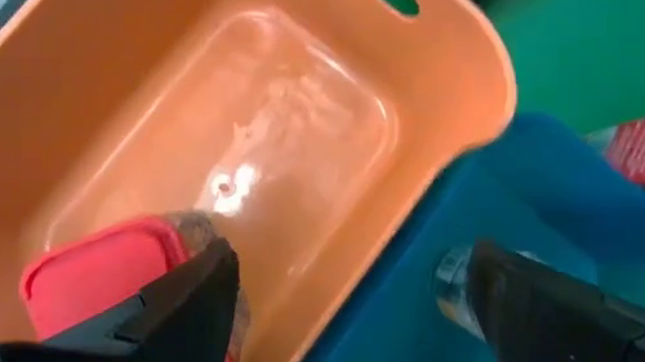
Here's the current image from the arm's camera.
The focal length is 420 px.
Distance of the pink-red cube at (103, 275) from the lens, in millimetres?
Around 109 millimetres.
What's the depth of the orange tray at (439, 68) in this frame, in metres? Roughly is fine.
It's about 0.18 metres away.
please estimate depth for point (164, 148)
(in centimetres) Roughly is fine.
20 centimetres from the camera.
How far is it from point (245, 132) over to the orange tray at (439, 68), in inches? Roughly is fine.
I get 4 inches.
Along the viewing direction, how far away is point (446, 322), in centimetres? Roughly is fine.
It's roughly 22 centimetres from the lens.
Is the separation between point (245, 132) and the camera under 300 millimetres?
yes
